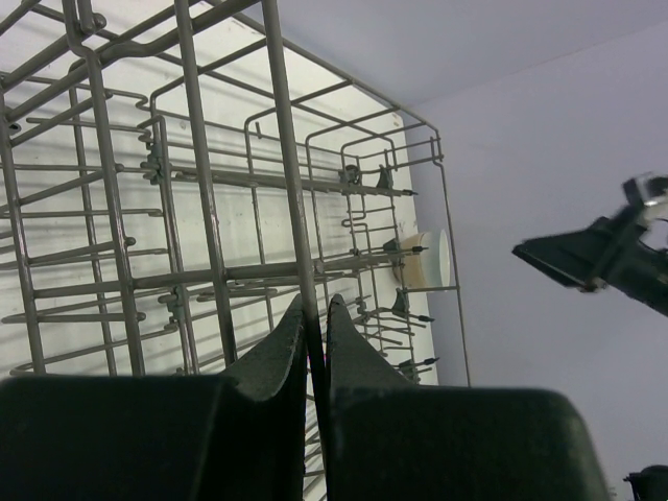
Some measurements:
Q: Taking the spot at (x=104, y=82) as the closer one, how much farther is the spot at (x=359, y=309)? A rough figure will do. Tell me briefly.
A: Something like 28 centimetres.
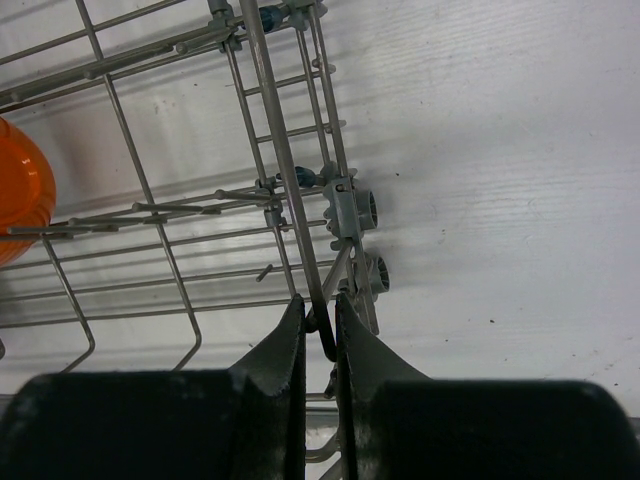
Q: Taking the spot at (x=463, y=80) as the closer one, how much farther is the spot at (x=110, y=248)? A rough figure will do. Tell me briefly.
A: Something like 10 centimetres.
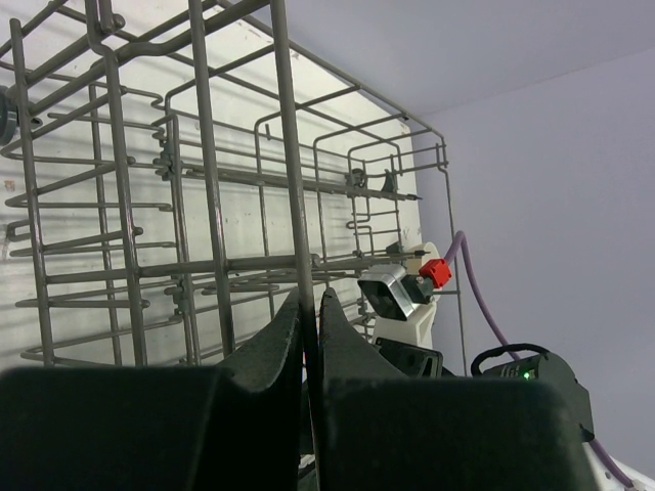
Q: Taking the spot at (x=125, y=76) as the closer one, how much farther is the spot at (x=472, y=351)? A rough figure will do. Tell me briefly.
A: Something like 60 centimetres.
